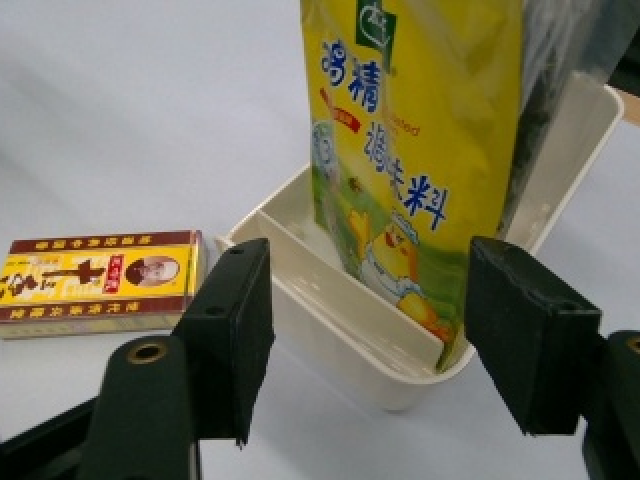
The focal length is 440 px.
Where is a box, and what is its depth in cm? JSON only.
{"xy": [97, 285], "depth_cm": 26.1}
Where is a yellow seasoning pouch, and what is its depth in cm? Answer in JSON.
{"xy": [413, 61], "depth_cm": 14.1}
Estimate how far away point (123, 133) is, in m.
0.368
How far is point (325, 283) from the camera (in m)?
0.255
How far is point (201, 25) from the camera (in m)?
0.462
